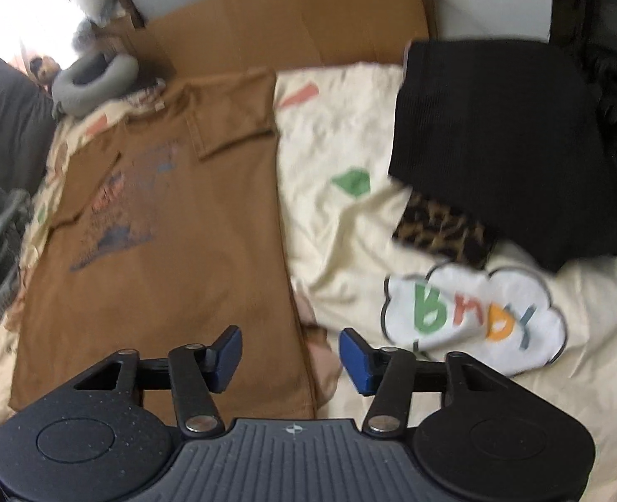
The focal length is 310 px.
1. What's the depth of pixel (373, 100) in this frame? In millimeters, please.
It's 444 mm away.
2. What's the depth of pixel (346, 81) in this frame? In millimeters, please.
It's 491 mm away.
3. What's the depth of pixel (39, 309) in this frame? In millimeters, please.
It's 392 mm away.
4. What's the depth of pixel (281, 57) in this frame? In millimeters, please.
It's 591 mm away.
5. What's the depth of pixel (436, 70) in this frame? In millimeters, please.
It's 297 mm away.
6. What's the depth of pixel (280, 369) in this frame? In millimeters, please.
It's 261 mm away.
